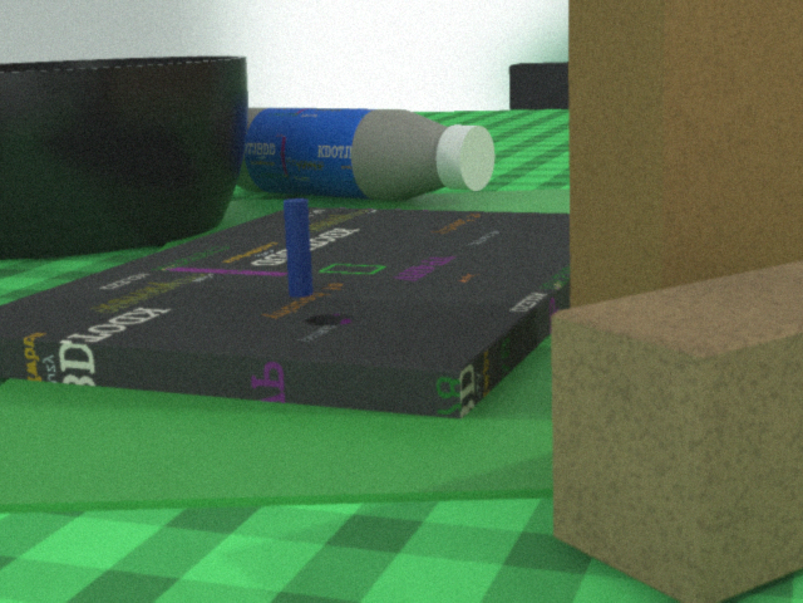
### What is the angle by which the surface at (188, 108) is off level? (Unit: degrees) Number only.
87

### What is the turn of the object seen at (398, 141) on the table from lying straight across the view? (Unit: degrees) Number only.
36

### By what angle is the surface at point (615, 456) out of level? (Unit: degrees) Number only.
90

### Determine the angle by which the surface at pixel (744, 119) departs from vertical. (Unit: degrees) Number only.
0

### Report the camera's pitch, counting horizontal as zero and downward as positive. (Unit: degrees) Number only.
13

